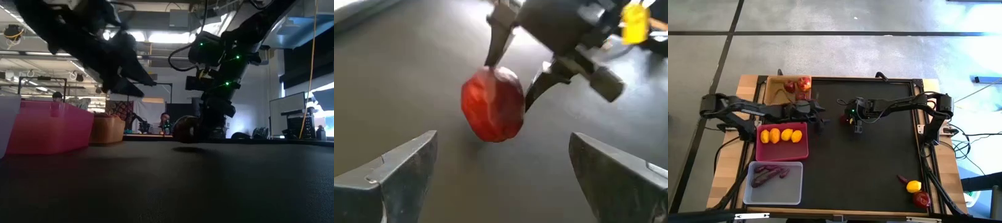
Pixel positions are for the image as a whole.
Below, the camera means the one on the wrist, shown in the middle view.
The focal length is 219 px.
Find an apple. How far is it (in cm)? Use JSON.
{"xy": [493, 104], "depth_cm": 20.9}
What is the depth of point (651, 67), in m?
0.433
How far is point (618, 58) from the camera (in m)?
0.427
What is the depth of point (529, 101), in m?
0.255
